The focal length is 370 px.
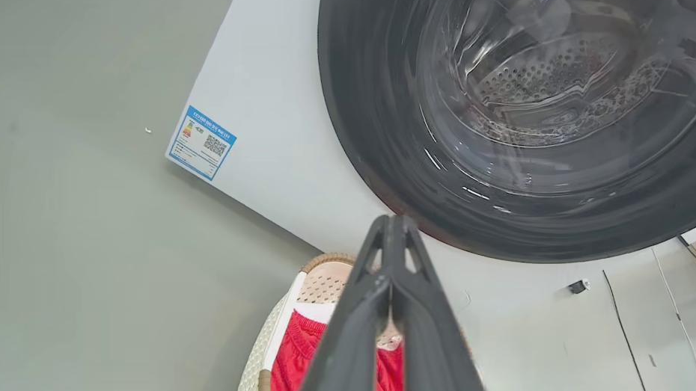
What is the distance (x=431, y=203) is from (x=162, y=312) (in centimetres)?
36.5

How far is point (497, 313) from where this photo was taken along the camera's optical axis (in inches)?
24.27

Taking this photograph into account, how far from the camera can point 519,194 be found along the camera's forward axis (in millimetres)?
440

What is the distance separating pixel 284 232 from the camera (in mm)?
646

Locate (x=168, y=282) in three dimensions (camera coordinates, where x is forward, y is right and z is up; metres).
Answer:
(0.494, -0.235, -0.116)

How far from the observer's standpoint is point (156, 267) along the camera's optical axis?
19.56 inches

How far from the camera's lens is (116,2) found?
708 millimetres

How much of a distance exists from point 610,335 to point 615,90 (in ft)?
4.470

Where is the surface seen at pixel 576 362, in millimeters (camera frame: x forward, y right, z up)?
(1018, 713, -523)

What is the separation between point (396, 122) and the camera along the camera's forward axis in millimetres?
405

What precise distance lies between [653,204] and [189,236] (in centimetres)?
61.3

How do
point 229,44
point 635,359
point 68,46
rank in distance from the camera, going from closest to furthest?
point 229,44, point 68,46, point 635,359

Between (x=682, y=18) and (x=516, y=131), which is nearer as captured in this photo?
(x=682, y=18)

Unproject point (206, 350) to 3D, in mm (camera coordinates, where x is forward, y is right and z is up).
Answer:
(472, -180, -199)

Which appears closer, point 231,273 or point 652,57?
point 652,57

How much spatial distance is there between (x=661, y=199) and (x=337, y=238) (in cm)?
43.8

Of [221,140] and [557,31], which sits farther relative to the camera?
[221,140]

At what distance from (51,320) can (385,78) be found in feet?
1.446

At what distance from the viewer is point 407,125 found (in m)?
0.407

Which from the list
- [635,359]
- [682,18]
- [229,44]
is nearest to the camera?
[682,18]

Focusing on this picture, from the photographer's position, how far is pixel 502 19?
0.359 m

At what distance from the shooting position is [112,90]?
605 millimetres

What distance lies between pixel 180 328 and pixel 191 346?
0.027 meters
